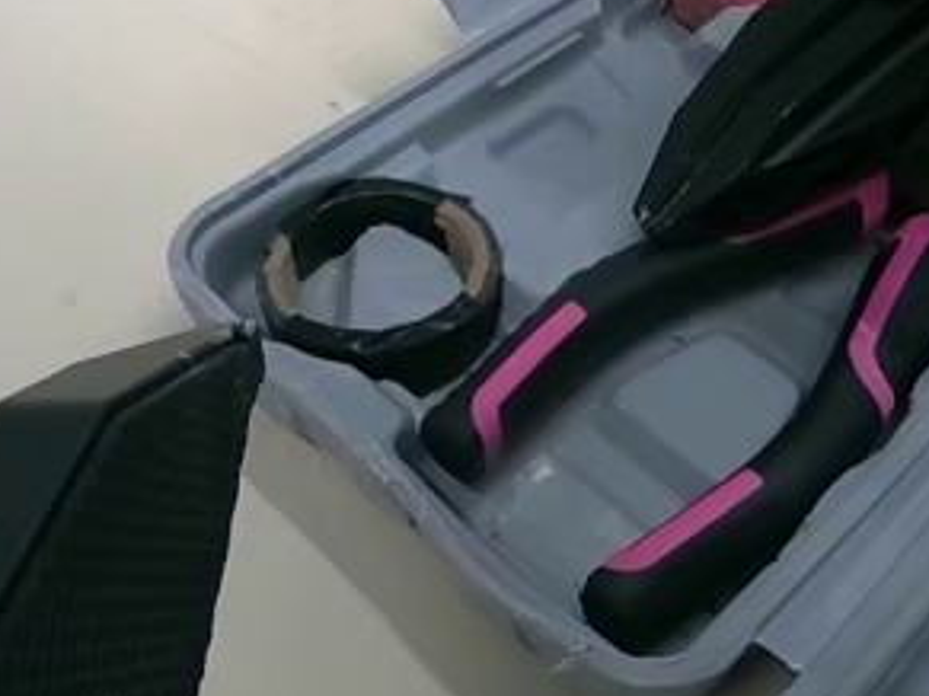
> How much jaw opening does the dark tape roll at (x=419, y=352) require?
1.7 in
